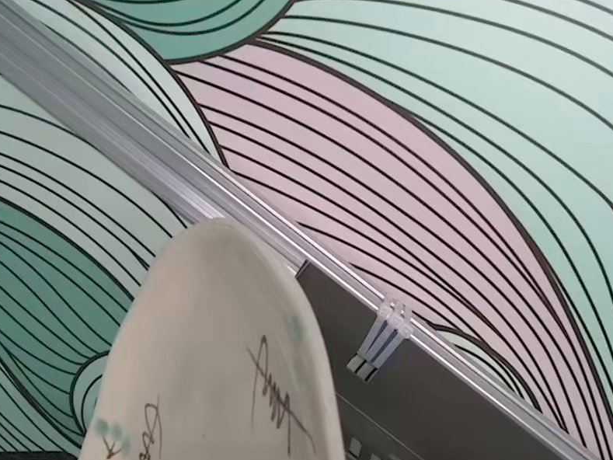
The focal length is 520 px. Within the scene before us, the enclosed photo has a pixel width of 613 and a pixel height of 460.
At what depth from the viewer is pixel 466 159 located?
307 millimetres

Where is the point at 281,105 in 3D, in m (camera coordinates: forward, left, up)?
(0.329, 0.013, 0.072)

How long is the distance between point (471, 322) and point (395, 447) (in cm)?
8.8

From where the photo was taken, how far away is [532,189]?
0.30 meters

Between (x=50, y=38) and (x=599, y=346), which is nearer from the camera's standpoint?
(x=599, y=346)

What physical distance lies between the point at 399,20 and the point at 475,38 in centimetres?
4.4

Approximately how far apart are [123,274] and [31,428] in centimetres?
16.1

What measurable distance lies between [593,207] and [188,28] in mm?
262

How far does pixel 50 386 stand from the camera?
42.6 cm

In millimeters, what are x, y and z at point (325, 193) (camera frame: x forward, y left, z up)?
(334, -14, 22)

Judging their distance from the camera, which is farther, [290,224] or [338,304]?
[290,224]

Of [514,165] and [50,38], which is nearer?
[514,165]

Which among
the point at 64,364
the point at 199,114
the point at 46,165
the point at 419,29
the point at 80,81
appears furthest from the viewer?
the point at 64,364

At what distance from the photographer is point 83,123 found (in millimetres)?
319

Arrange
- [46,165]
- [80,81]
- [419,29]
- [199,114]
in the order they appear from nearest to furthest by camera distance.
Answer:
[419,29] → [80,81] → [199,114] → [46,165]

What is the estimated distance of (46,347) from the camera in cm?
41.8

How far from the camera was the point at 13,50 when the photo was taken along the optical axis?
32.4cm

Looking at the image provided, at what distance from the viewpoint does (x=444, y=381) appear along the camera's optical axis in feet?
0.98

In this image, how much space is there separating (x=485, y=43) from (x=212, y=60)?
6.43 inches

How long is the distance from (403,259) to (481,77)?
11.2cm

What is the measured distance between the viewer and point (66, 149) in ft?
1.23

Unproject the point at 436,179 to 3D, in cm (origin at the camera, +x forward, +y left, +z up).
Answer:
(31.4, -8.0, 2.9)

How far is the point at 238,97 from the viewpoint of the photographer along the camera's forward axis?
13.17 inches
